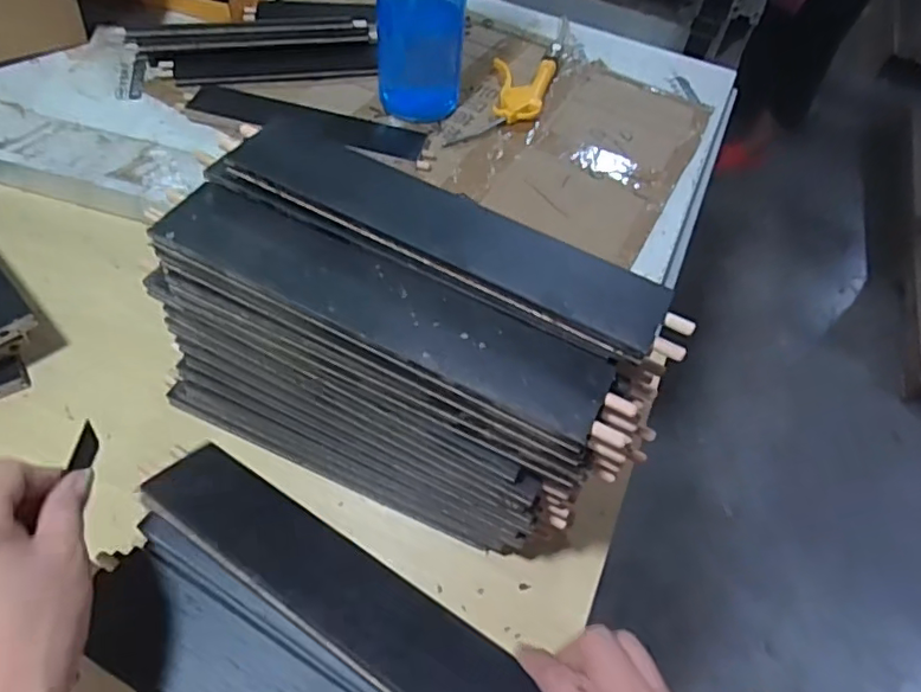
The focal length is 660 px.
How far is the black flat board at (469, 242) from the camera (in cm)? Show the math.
Edge pixels: (241, 143), (657, 332)
Physical size parallel to the image plane ≈ 28.2 cm
Apparent size = √((657 − 241)² + (332 − 143)²) = 457 px
Distance = focal length × physical size / apparent size = 660 × 28.2 / 457 = 40.7 cm
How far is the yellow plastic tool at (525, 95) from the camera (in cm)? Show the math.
Edge pixels: (506, 62), (506, 123)
Physical size parallel to the image plane ≈ 7.9 cm
Apparent size = 123 − 62 = 61 px
Distance = focal length × physical size / apparent size = 660 × 7.9 / 61 = 85.5 cm
